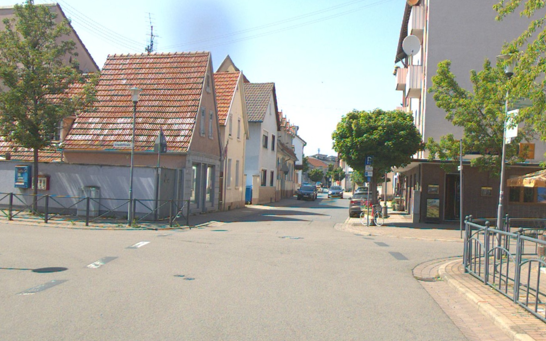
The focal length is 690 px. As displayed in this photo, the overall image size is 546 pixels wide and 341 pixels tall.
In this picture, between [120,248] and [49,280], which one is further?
[120,248]

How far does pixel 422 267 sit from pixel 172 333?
25.9 feet

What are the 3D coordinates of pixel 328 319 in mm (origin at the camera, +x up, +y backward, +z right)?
(-1708, -8176, 663)

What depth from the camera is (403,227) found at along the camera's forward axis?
93.9 ft

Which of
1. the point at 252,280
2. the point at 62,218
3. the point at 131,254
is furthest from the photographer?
the point at 62,218

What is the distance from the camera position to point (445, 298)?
10.3 meters

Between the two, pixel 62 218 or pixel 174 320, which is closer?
pixel 174 320

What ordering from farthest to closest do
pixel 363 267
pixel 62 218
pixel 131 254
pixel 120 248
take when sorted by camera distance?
1. pixel 62 218
2. pixel 120 248
3. pixel 131 254
4. pixel 363 267

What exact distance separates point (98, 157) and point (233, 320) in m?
25.7

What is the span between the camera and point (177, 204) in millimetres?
29660

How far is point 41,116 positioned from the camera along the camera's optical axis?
25915 millimetres

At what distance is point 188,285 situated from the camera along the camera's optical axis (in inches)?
447

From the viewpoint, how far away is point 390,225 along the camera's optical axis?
1179 inches

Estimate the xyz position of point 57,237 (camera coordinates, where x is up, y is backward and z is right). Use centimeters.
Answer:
(-174, -1917, -582)

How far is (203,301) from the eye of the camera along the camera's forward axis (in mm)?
9689

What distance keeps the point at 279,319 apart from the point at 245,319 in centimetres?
43

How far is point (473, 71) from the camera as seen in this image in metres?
32.3

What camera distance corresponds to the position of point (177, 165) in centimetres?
3116

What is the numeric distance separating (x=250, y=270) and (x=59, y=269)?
3644mm

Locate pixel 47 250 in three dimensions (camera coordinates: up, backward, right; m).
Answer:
(-1.76, -16.29, -5.17)

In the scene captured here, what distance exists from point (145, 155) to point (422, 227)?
12.8 meters

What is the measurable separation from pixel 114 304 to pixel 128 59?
27.8 metres
